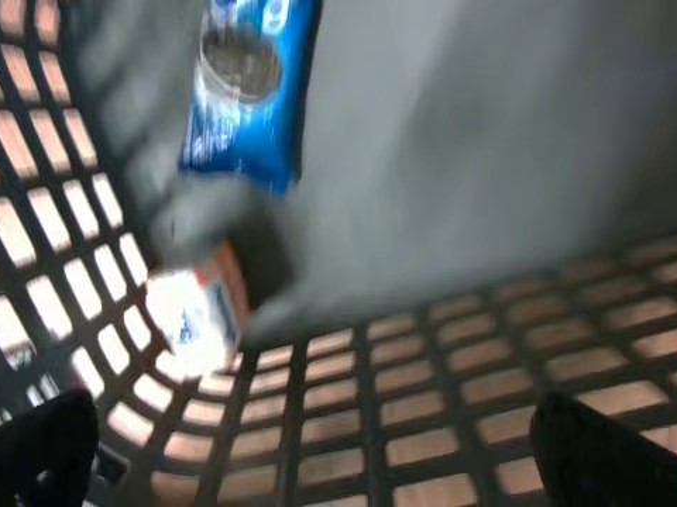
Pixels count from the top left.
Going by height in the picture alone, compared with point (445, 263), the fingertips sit lower.
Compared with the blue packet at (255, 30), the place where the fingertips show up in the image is lower.
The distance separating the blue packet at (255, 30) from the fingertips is 19.2 cm.
